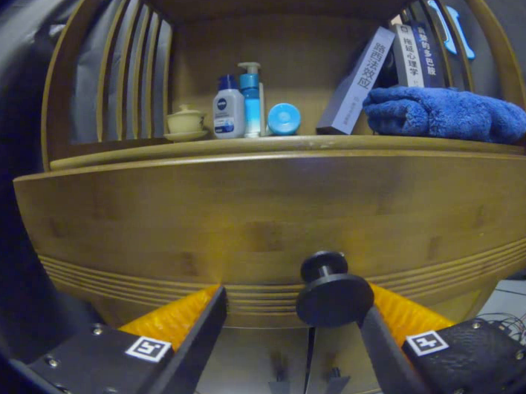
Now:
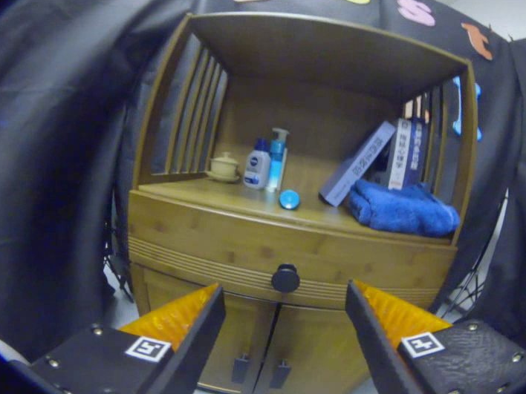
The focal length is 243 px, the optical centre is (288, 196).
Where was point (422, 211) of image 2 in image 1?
[490, 103]
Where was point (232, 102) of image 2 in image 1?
[182, 54]
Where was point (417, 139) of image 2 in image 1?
[425, 42]
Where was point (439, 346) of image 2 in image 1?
on the gripper
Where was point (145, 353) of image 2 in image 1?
on the gripper
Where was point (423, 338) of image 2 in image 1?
on the gripper
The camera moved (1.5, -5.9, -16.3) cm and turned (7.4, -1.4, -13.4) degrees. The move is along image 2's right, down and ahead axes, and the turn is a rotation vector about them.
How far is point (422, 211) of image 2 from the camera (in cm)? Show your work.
Same point in image 1: (490, 103)
Lens distortion: too large to triangulate
Depth ≈ 32.4 cm
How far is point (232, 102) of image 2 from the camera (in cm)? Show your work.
Same point in image 1: (182, 54)
Lens distortion: too large to triangulate
Depth ≈ 65.4 cm
